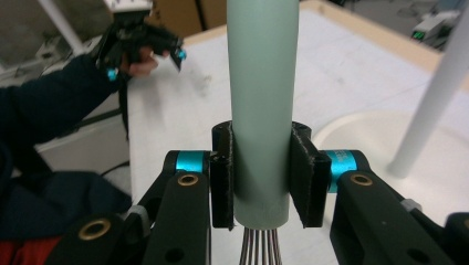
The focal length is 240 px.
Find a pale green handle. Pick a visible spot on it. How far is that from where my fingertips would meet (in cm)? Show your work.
Where the fingertips would meet: pixel (253, 146), depth ≈ 11.2 cm
Pale green handle: pixel (262, 19), depth ≈ 7.2 cm
Forward = object depth − fingertip depth = 7.2 − 11.2 = -4.0 cm
Right of the fingertips ≈ 0.0 cm
Down from the fingertips ≈ -4.1 cm
Distance = √(forward² + right² + down²) = √((-4.0)² + 0.0² + (-4.1)²) = 5.7 cm
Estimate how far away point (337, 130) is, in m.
0.328
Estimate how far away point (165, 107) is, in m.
0.451
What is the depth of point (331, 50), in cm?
48.9
